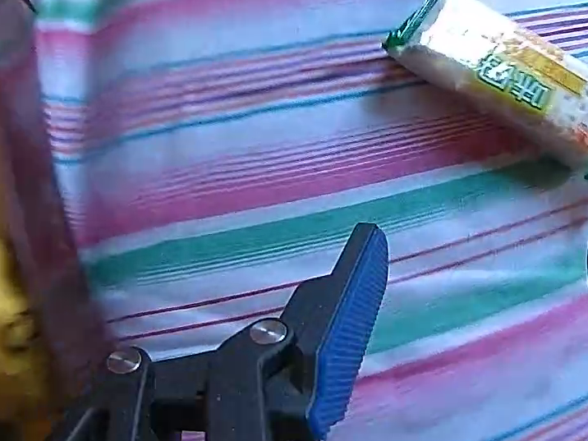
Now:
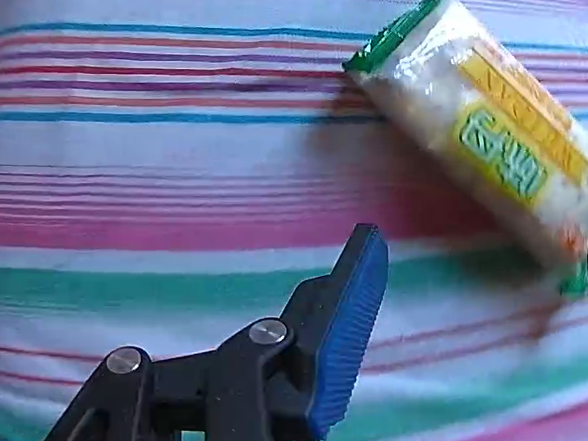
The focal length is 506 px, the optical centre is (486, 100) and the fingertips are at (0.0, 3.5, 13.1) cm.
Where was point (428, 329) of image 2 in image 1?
[484, 229]
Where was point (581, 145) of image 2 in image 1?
[574, 68]
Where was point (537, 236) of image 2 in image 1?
[555, 138]
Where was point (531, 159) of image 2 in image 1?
[536, 82]
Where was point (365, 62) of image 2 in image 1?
[397, 40]
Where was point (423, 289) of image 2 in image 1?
[475, 198]
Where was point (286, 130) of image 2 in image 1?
[351, 103]
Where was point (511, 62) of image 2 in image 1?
[507, 22]
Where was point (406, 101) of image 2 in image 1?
[433, 59]
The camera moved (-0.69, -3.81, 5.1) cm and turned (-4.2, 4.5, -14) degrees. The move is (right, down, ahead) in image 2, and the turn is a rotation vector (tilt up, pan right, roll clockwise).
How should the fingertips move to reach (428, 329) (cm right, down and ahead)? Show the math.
Match in image 1: (484, 229)
Lens distortion: too large to triangulate
Depth ≈ 14.5 cm
Right of the camera ≈ -1.8 cm
Down from the camera ≈ 7.1 cm
From the fingertips = (right, down, depth) - fingertips = (-1.8, 7.1, 14.5) - (0.0, 3.5, 13.1) = (-1.8, 3.6, 1.4) cm
Between the fingers? no
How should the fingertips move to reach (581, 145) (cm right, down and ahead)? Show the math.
Match in image 1: (574, 68)
Lens distortion: small
Without the rotation = (574, 68) rotated by (4.2, -4.5, 14) degrees = (544, 49)
Parallax in y = 49 - 145 = -96 px
Pixels from centre = 49 - 100 = -51 px
Depth = (focal length × move down - pixels from centre × move ahead) / parallax = (506 × (-3.81) - (-51) × 5.1) / (-96) = (-1927.86 - (-260.1)) / (-96) = -1667.76 / (-96) = 17.4 cm
Right of the camera = (x - centre x) × depth / focal length = (581 - 486) × 17.4 / 506 = 3.3 cm
Down from the camera = (y - centre y) × depth / focal length = (145 - 100) × 17.4 / 506 = 1.5 cm
From the fingertips = (right, down, depth) - fingertips = (3.3, 1.5, 17.4) - (0.0, 3.5, 13.1) = (3.3, -2.0, 4.3) cm
Between the fingers? no
